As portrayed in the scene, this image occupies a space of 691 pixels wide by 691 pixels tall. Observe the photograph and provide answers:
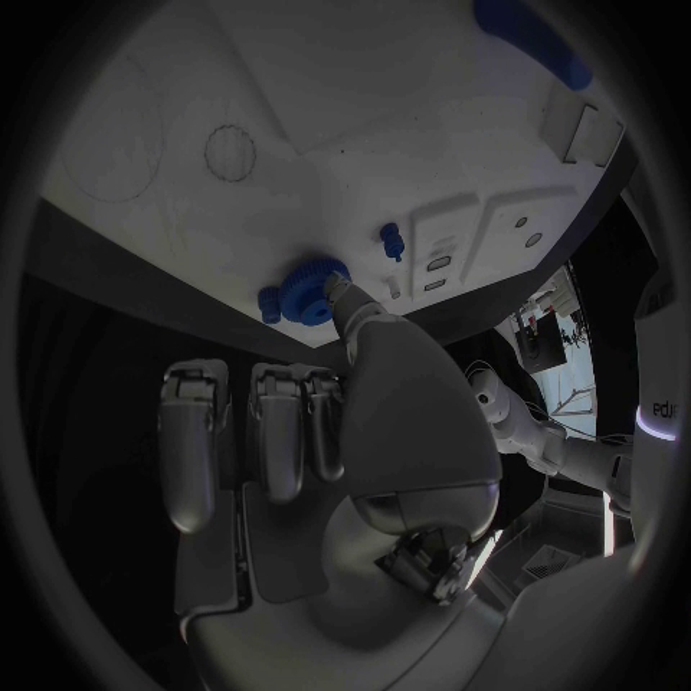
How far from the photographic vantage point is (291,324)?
0.224 metres

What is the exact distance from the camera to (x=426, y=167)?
8.5 cm

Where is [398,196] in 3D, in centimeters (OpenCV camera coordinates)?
(3.5, -7.2, 10.2)

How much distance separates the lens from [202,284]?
0.406 feet

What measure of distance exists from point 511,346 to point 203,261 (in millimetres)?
1782

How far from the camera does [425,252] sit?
14.2 centimetres

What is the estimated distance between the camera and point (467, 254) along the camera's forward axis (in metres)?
0.161

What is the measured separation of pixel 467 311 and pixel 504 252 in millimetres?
197

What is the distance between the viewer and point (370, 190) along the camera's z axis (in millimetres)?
96

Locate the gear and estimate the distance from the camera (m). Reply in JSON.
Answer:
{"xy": [300, 288], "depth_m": 0.139}

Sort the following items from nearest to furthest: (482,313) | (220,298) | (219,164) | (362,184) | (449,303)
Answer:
(219,164) < (362,184) < (220,298) < (449,303) < (482,313)

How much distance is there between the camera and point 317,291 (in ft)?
0.473

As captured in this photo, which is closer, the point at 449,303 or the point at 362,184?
the point at 362,184

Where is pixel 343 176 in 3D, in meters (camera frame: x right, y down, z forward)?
(0.001, -0.069, 0.085)

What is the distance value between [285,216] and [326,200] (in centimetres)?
2.4

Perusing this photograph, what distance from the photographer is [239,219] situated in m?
0.091

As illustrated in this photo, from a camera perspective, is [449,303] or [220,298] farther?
[449,303]

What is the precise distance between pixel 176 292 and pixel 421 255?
0.677 feet
